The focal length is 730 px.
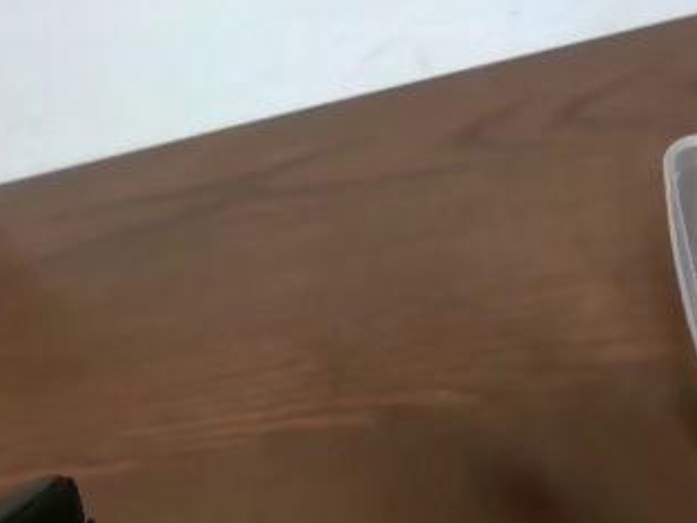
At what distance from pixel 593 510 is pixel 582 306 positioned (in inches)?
5.27

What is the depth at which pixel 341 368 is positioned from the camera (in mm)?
479

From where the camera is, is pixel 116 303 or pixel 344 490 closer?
pixel 344 490

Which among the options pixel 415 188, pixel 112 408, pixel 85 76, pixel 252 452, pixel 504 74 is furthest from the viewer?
pixel 85 76

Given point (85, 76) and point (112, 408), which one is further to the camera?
point (85, 76)

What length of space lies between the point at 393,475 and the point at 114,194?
16.66 inches

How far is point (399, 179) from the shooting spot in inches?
23.09

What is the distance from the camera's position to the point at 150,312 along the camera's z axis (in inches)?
22.88

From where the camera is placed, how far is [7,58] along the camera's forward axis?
0.692m

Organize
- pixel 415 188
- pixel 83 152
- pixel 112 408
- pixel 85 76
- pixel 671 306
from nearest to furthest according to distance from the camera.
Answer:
pixel 671 306 → pixel 112 408 → pixel 415 188 → pixel 85 76 → pixel 83 152

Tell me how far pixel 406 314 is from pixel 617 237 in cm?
15.3

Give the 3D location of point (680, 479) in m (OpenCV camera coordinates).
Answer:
(0.170, 0.113, 0.349)

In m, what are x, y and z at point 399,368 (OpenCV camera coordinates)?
(0.034, 0.068, 0.462)

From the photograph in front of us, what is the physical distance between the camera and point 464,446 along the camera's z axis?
1.340 feet

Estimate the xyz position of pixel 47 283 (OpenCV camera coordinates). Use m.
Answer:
(-0.244, 0.018, 0.651)

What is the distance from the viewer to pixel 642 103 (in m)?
0.547

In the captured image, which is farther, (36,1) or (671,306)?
(36,1)

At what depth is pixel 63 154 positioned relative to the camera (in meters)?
0.762

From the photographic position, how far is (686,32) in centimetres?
58.8

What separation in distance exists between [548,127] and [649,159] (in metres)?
0.091

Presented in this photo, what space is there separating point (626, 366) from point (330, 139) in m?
0.351

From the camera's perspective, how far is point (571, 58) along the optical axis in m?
0.616

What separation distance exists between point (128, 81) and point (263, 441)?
0.390m
